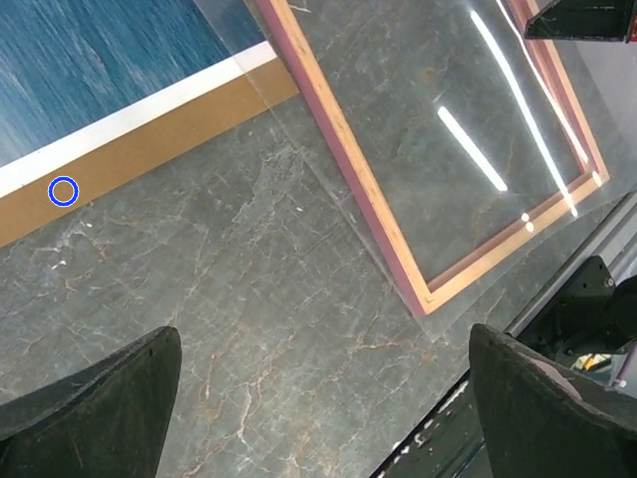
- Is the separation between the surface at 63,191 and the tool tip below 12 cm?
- nope
